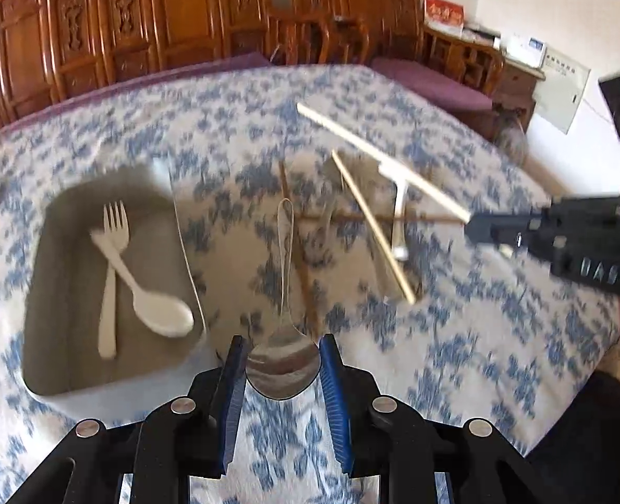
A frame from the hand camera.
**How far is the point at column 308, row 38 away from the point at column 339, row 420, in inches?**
40.8 in

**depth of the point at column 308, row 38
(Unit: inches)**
32.9 in

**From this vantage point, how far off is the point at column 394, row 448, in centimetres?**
6.3 cm

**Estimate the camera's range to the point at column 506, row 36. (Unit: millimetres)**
1296 mm

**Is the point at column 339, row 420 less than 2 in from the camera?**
no

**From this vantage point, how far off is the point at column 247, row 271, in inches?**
10.0 in

